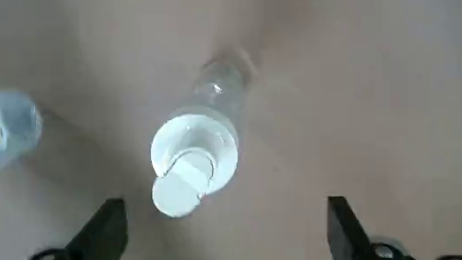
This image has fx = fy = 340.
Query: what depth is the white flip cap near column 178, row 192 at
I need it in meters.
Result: 0.204 meters
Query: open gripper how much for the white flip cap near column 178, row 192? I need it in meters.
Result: 0.026 meters
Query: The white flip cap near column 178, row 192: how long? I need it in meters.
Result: 0.042 meters
